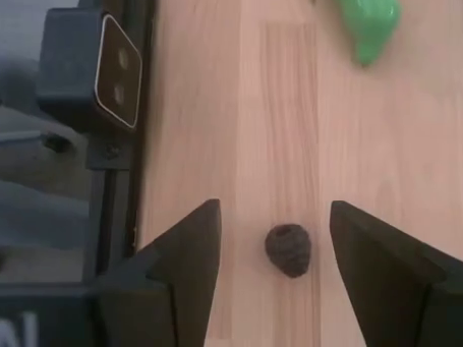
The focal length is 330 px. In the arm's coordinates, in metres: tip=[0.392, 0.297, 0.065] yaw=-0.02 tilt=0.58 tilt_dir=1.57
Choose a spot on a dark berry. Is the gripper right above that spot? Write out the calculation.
Dark berry: at (289, 249)
Where the gripper would land: (271, 223)
Offset right in the picture ≈ 0.007 m
Offset up in the picture ≈ -0.013 m
Picture right, in the arm's axes = (cos(yaw), sin(yaw)) = (cos(-0.02), sin(-0.02)) = (1.000, -0.020)
Picture up, in the arm's axes = (-sin(yaw), cos(yaw)) = (0.020, 1.000)
Move = offset right * picture right + offset up * picture up = 0.007 * (1.000, -0.020) + (-0.013) * (0.020, 1.000) = (0.007, -0.013) m
Goal = tip + move = (0.392, 0.297) + (0.007, -0.013) = (0.399, 0.284) m
Distance to move = sqrt(0.007^2 + (-0.013)^2) = 0.015 m
Lined up (within 0.02 m)? 0.015 < 0.02, so yes
